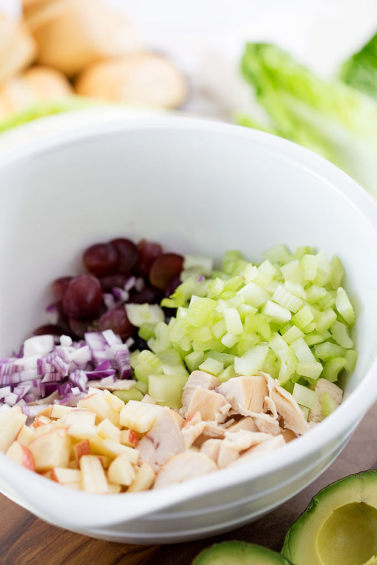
From where the picture was taken, the sliced chicken at (162, 440) is about 36.5 cm away.
The range from the camera to the bread roll at (135, 81) is 74.8 cm.
Relative to the camera, the chopped celery at (345, 306) sits at a depth of 39.6 cm.
Out of the spot at (164, 20) and the red grape at (82, 298), closest to the camera is the red grape at (82, 298).
